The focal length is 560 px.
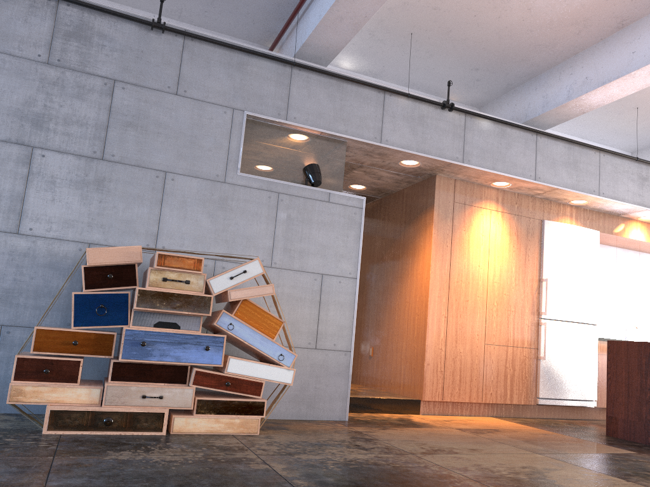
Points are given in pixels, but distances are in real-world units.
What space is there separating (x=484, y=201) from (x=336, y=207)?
2.20 metres

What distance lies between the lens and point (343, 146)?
18.5 ft

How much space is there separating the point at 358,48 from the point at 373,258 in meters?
2.77

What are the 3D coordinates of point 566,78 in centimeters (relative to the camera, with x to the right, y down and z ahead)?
(237, -194, 613)

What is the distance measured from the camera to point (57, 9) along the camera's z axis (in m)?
4.57

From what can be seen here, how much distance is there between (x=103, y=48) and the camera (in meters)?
4.69

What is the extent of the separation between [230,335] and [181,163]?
5.38 feet

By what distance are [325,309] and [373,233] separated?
276 centimetres

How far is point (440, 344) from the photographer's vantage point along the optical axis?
6.29 m

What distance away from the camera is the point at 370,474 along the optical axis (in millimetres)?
3173

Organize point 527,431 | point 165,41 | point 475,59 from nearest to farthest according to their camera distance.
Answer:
point 165,41 < point 527,431 < point 475,59

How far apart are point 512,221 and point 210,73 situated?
3.94m

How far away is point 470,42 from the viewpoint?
5.97 metres

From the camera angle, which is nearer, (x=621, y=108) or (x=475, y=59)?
(x=475, y=59)

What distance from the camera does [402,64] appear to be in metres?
6.57

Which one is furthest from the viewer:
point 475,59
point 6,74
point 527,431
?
point 475,59

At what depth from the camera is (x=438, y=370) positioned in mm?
6243

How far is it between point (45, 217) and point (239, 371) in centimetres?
196

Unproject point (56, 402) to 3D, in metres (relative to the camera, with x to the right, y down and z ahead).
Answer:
(-1.89, 0.95, 3.64)

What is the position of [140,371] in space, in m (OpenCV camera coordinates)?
(-1.44, 0.81, 3.90)

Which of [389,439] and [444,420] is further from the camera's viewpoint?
[444,420]

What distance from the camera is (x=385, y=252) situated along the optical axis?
7.41m

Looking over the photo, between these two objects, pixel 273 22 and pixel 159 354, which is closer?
pixel 159 354
